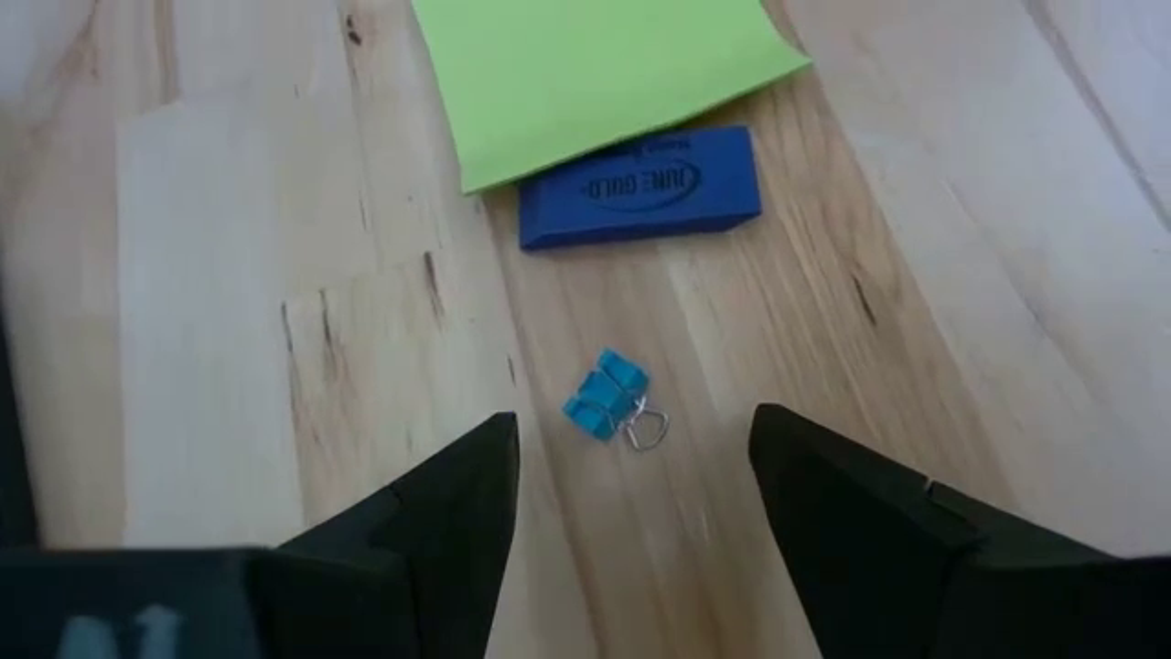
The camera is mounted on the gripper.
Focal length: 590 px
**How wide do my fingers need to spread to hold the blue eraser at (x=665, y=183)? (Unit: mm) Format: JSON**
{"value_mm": 18}

